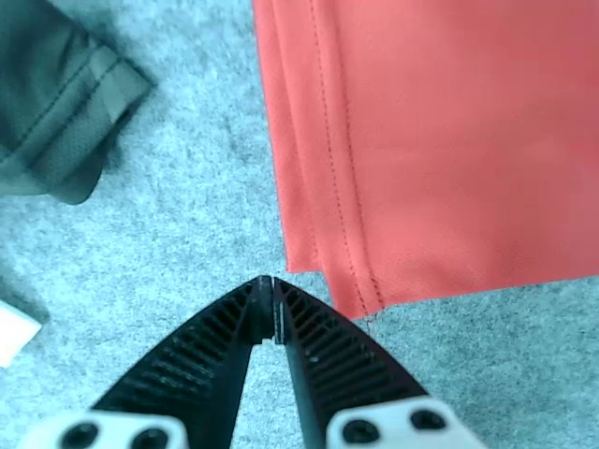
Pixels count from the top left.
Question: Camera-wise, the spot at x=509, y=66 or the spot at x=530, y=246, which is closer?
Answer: spot at x=509, y=66

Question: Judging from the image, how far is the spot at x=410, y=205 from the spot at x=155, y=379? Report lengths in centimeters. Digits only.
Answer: 10.8

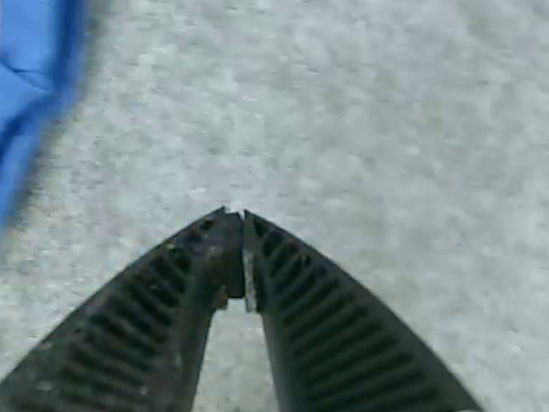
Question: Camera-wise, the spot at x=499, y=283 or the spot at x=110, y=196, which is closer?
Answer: spot at x=110, y=196

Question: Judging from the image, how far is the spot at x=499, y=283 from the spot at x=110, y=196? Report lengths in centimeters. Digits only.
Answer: 17.0

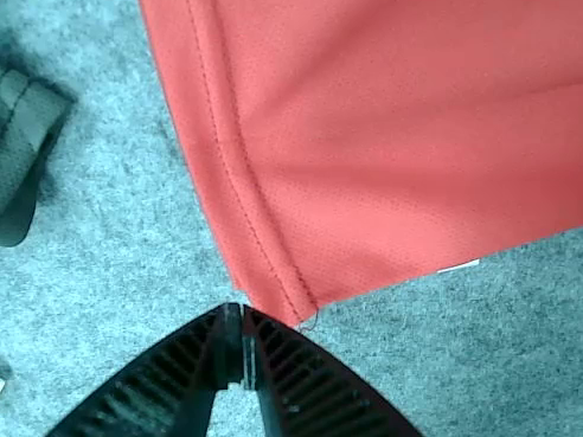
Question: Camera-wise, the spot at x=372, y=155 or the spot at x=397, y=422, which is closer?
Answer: spot at x=397, y=422

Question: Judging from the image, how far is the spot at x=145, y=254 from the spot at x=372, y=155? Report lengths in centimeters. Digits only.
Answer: 8.2

